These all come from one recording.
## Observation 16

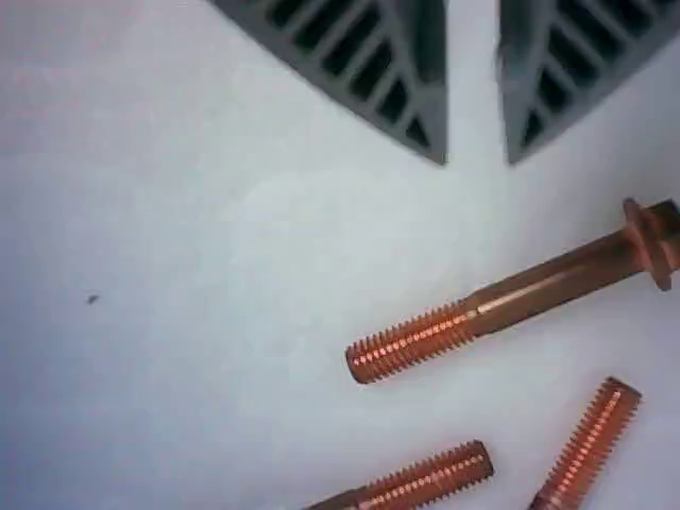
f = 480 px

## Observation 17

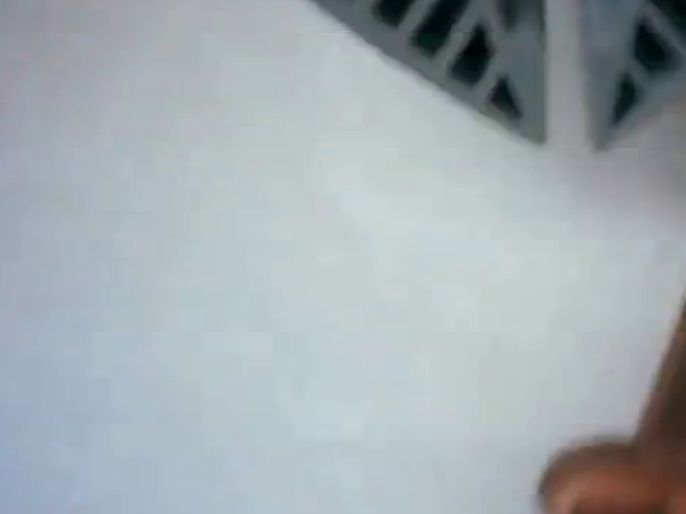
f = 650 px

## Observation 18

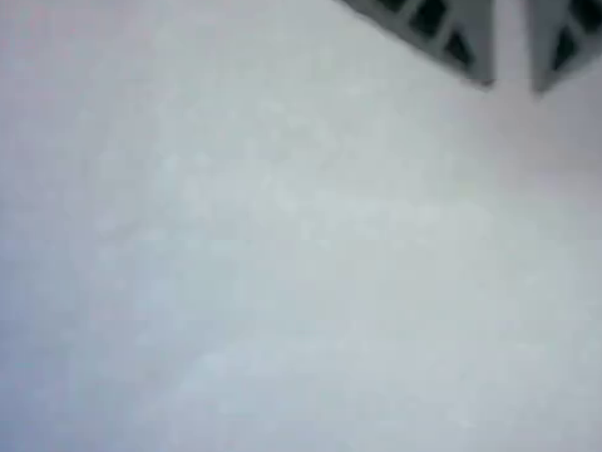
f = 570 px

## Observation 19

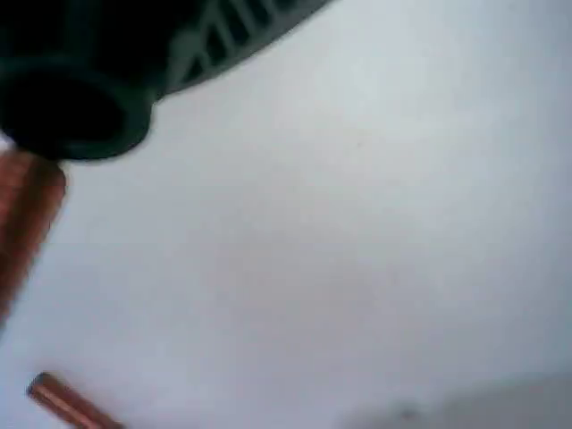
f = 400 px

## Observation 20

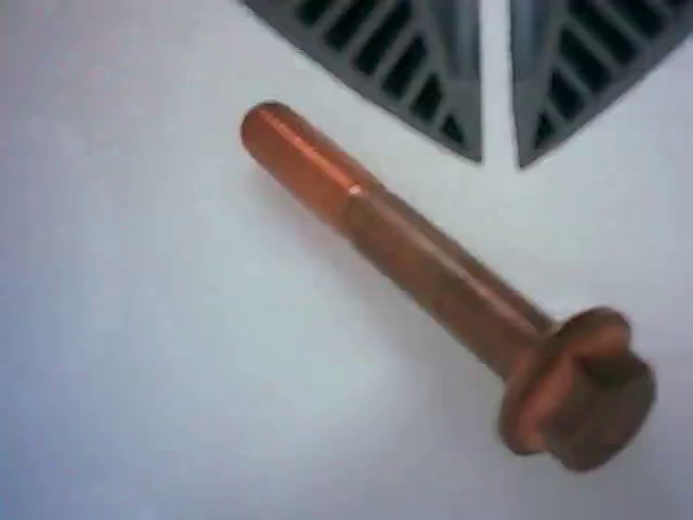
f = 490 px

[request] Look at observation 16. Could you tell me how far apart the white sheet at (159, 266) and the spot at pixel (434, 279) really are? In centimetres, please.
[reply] 13.1 cm or so.
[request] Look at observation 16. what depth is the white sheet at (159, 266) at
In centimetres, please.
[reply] I'd say 23.2 cm.
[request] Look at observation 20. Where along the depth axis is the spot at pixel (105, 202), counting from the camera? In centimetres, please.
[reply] It's about 14.4 cm away.
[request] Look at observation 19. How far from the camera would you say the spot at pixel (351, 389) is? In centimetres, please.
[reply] I'd estimate 27.9 cm.
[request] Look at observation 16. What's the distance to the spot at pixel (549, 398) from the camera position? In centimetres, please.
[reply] The camera is 22.8 cm from the spot at pixel (549, 398).
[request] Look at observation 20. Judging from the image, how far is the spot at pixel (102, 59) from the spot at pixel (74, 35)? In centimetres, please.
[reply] Looks like 0.8 cm.
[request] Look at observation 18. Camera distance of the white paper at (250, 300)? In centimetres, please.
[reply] Roughly 15.0 cm from the viewpoint.
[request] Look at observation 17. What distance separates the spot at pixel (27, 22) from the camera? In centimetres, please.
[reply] 12.9 cm.
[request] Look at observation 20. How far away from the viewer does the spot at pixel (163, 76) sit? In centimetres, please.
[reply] Depth: 13.3 cm.
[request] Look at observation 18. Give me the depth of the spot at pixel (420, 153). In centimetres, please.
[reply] The spot at pixel (420, 153) sits about 15.0 cm away.
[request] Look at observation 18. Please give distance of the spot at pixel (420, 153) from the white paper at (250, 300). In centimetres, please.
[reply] Straight line: 5.9 cm.
